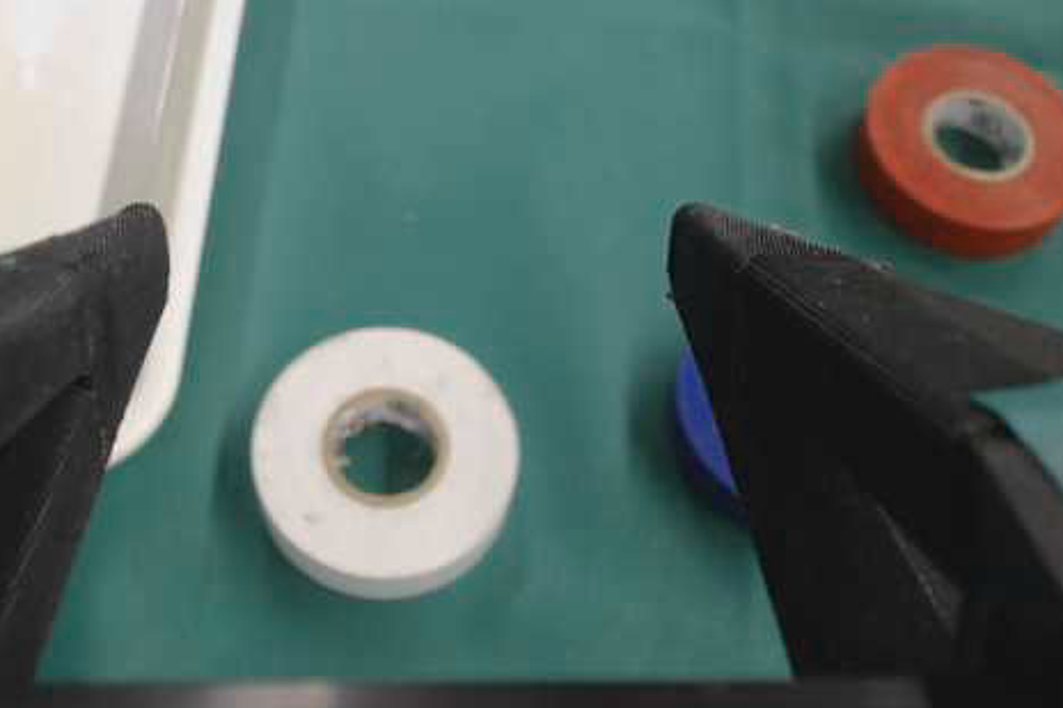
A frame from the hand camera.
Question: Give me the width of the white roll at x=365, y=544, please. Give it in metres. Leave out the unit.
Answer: 0.075

